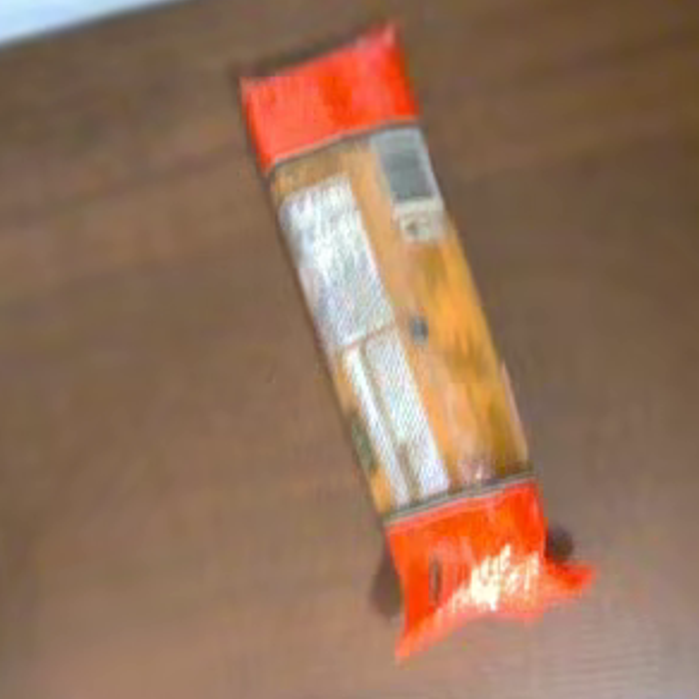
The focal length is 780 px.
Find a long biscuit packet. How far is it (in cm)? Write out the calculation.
Location: (417, 369)
Edges: (316, 58), (494, 614)
Size in pixels = sqrt((494 - 316)^2 + (614 - 58)^2) = 584 px
Actual size: about 28.0 cm
Distance from the camera = focal length * actual size / size in pixels = 780 * 28.0 / 584 = 37.4 cm
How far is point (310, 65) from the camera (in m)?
0.394
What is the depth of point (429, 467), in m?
0.345
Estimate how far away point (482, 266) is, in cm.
40.0
